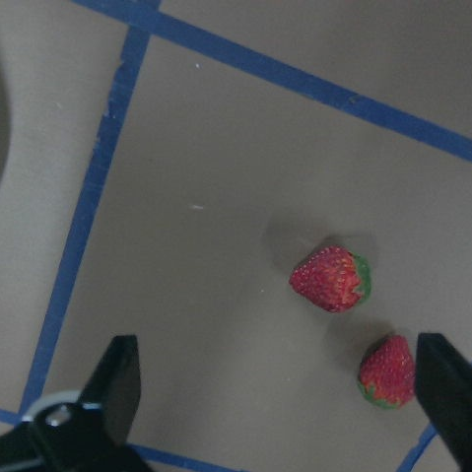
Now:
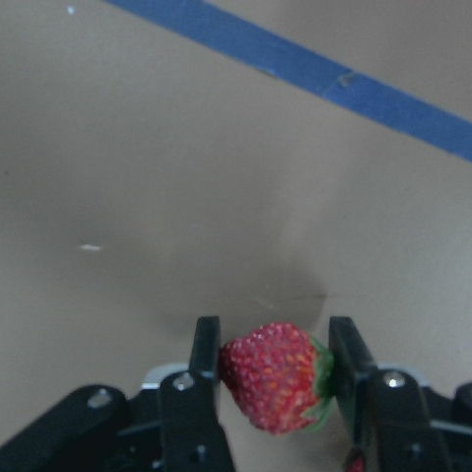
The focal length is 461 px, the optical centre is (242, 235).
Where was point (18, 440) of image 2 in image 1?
on the gripper
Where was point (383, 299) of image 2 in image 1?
[382, 237]
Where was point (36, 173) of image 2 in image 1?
[168, 161]
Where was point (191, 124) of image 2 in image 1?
[263, 128]
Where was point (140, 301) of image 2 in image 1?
[226, 242]
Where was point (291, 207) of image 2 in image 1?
[322, 178]
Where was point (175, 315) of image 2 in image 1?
[249, 252]
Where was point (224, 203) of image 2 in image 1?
[281, 176]
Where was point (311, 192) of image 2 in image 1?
[335, 168]
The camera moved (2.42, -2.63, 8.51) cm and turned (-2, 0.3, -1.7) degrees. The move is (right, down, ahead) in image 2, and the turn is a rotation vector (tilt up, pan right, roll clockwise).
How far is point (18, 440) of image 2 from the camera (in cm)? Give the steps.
In image 1: it moves with the camera, so can't triangulate
Depth ~ 9.2 cm
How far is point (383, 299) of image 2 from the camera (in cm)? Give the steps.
In image 1: (382, 237)
Lens distortion: small
Corrected for the turn = (382, 237) rotated by (2, -0.3, 1.7) degrees = (380, 225)
Shift in y = 225 - 299 = -74 px
Pixels from centre = 225 - 235 = -10 px
Depth = (focal length * move down - pixels from centre * move ahead) / shift = (461 * (-2.63) - (-10) * 8.51) / (-74) = (-1212.43 - (-85.1)) / (-74) = -1127.33 / (-74) = 15.2 cm
